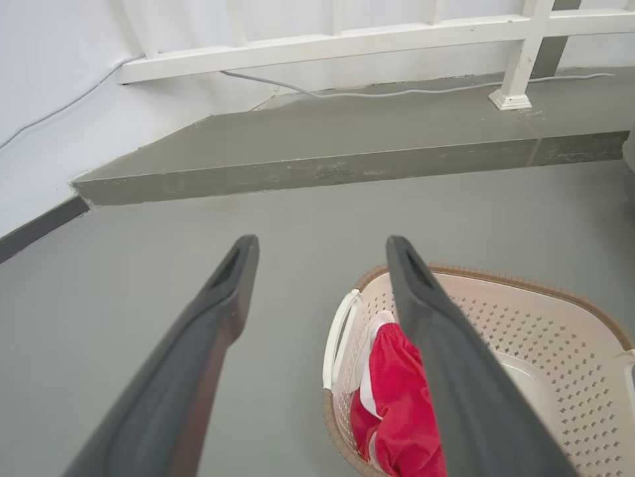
**At what distance from the camera does the white railing located at (417, 33) appear? Use centimeters. Answer in a sentence.**
The image puts the white railing located at (417, 33) at a depth of 60.9 cm.

**Distance between the white railing located at (417, 33) and the raised step located at (351, 142) please
Use centimeters. Answer in a sentence.**
Going straight from the white railing located at (417, 33) to the raised step located at (351, 142) covers 24.0 cm.

**I want to know how far the spot at (159, 163) is from the camera. Use centimeters. Answer in a sentence.**
From the lens, the spot at (159, 163) is about 71.1 cm away.

**In this image, is the raised step located at (351, 142) over 110 cm away from the camera?**
no

